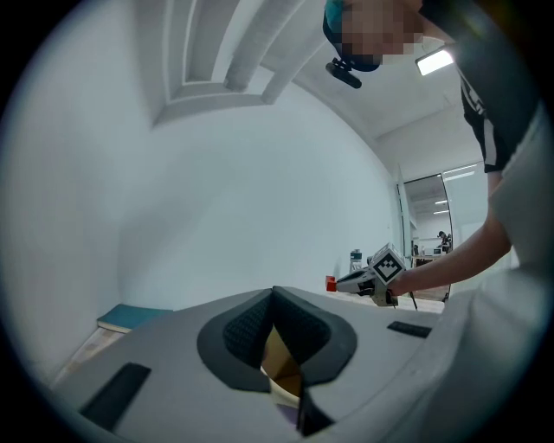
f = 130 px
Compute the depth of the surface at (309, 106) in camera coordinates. Approx. 0.909 m.
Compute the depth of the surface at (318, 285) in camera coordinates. Approx. 0.705 m.
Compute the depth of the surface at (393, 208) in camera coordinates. Approx. 1.850 m.
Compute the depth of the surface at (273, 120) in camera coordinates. Approx. 0.682 m.
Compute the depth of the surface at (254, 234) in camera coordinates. Approx. 0.551 m.
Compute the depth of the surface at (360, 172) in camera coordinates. Approx. 1.207 m.
